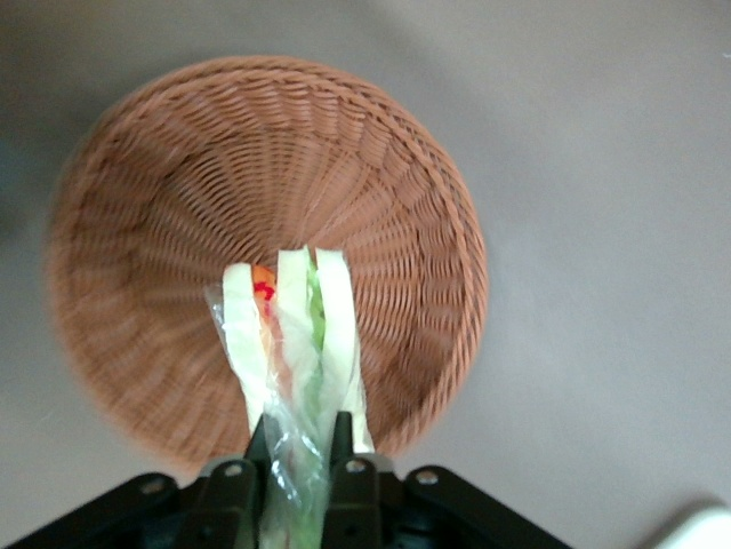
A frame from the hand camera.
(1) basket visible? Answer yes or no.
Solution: yes
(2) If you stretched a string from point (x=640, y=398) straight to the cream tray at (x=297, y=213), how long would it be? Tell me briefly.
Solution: I can't answer that: there isn't a cream tray in the photo.
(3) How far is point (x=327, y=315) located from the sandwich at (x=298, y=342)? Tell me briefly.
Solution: The distance separating point (x=327, y=315) and the sandwich at (x=298, y=342) is roughly 1.7 centimeters.
